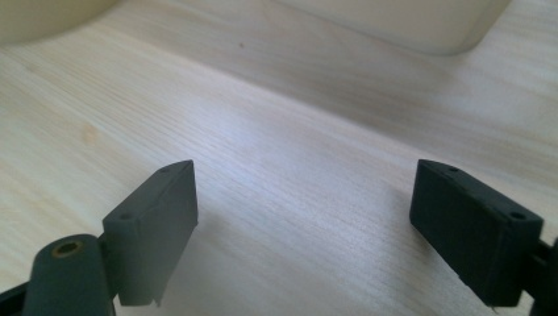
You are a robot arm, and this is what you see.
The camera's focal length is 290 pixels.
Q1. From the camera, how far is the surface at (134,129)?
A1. 139 mm

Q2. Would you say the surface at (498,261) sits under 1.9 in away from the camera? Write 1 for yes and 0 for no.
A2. 0

